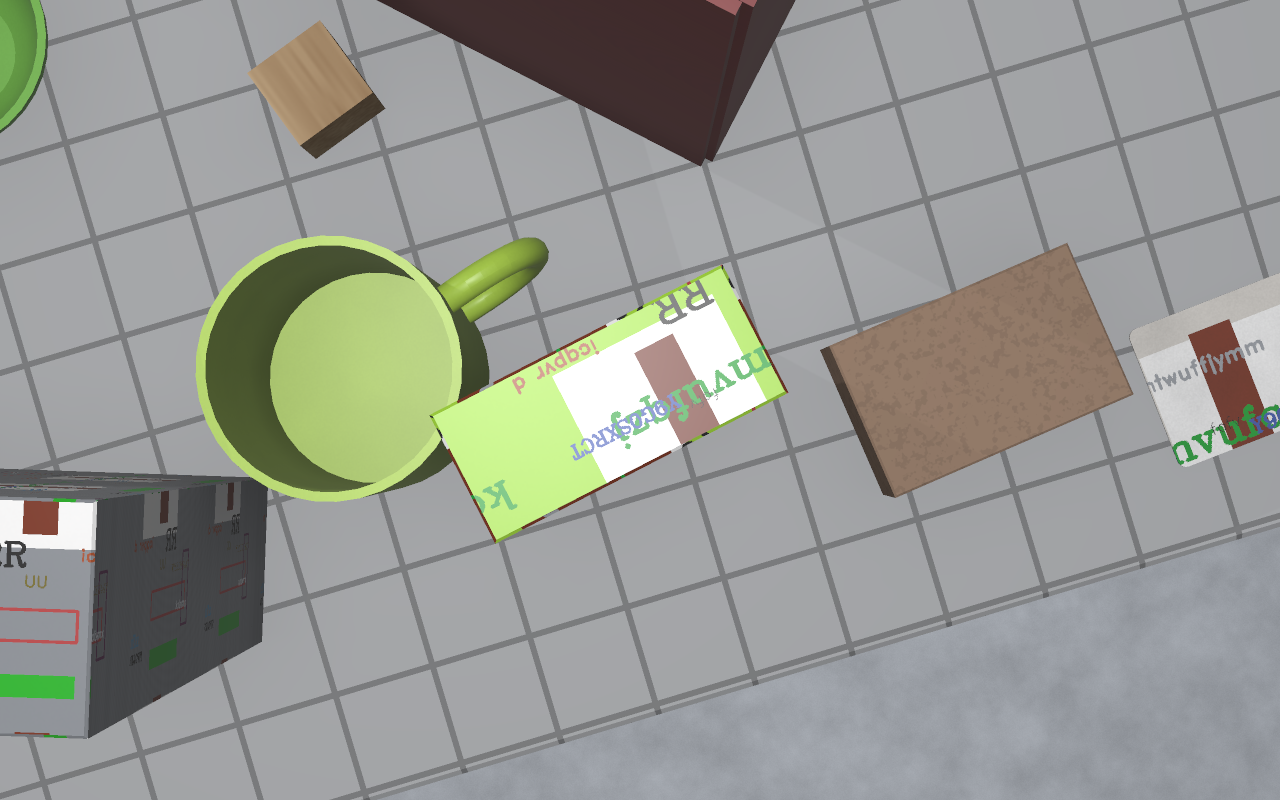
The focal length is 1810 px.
Set the gripper width for the block at pixel (316, 90): how wide is it? Roughly is fine. Don't use digits.
three centimetres

Set the gripper width for the box at pixel (976, 372): how wide is it? Roughly is fine. Don't use digits.
six centimetres

What is the longest dimension of the box at pixel (976, 372)? Roughly is fine. Don't use digits.
nine centimetres

What depth does the camera see the box at pixel (976, 372) at? Roughly is fine. Don't use digits.
sixty-three centimetres

